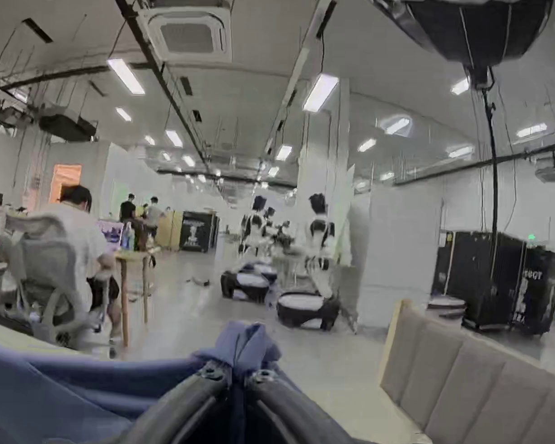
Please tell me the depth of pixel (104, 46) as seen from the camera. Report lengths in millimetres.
about 4008 millimetres
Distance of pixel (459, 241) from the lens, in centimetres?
about 355.7 centimetres
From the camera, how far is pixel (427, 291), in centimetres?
about 283.5 centimetres
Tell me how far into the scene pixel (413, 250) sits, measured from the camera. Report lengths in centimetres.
about 285.7 centimetres
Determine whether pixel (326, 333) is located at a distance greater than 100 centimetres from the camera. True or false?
true
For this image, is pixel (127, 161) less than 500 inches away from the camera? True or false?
true
